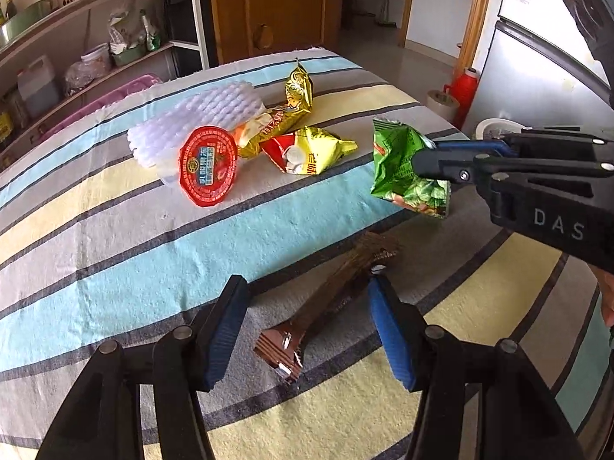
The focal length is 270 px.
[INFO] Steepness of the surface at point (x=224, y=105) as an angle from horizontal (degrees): 33 degrees
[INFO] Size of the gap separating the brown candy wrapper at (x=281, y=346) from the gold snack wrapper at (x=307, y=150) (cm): 4.9 cm
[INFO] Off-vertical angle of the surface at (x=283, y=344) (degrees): 71 degrees
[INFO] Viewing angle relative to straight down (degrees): 34 degrees
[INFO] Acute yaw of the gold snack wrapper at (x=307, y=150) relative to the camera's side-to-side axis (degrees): 4 degrees
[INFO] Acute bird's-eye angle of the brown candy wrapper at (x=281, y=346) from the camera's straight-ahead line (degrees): 39 degrees
